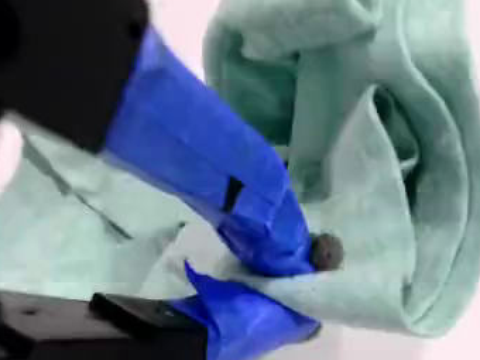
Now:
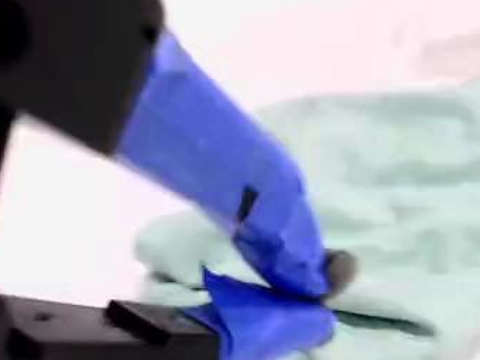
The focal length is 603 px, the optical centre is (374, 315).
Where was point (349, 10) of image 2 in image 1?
out of view
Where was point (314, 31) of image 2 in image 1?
out of view
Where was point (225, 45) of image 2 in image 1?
out of view
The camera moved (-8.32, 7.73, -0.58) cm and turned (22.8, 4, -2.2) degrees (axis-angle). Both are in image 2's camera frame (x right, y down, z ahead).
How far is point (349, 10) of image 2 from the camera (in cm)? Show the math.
Match in image 1: out of view, so can't triangulate
Depth by eye: about 44.7 cm
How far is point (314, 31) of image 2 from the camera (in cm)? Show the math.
Match in image 1: out of view, so can't triangulate
Depth by eye: about 42.8 cm
